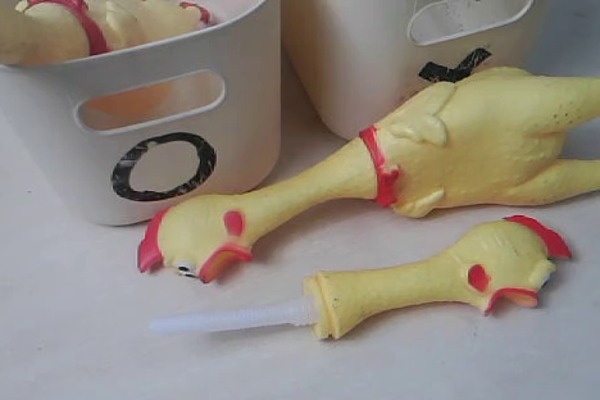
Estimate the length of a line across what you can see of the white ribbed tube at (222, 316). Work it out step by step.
True size ≈ 9.6 cm
Endpoints: (152, 321), (317, 310)
Apparent size = √((317 - 152)² + (321 - 310)²) = 165 px
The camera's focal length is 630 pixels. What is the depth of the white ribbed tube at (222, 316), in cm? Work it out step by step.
Depth = focal length · true size / apparent size = 630 · 9.6 / 165 = 36.7 cm
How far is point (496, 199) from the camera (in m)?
0.41
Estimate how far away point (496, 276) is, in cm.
36.8
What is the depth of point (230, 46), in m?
0.32
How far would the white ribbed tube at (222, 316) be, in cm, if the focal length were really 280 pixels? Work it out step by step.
Depth = focal length · true size / apparent size = 280 · 9.6 / 165 = 16.3 cm
